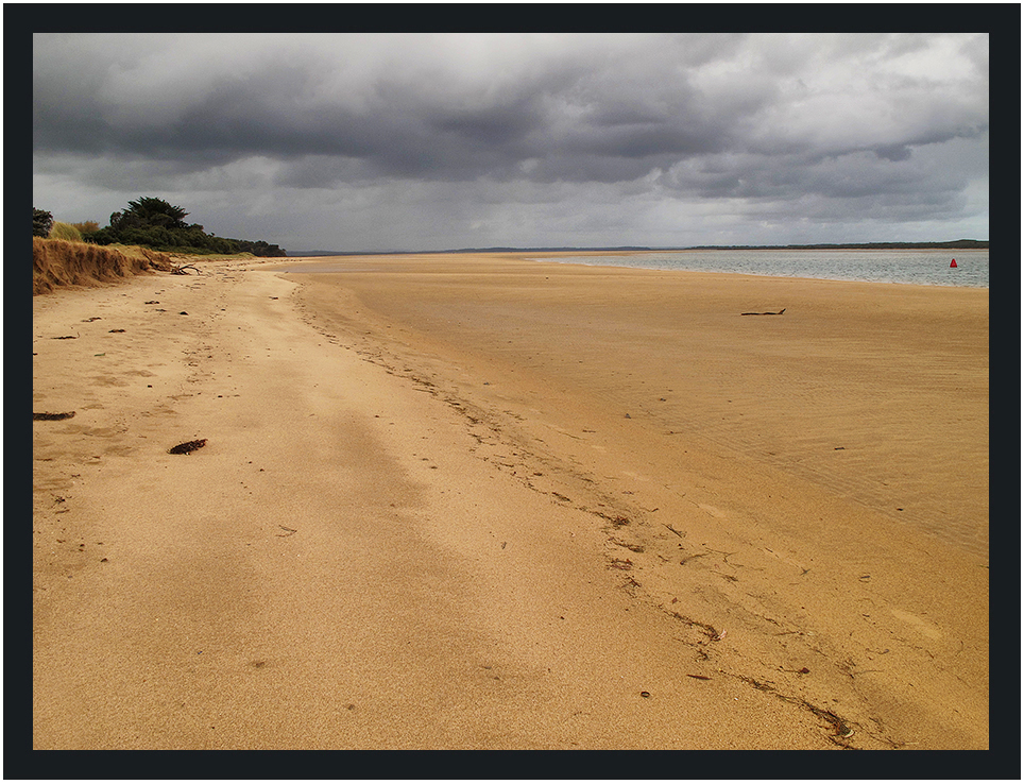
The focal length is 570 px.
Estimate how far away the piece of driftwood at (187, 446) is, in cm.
369.3
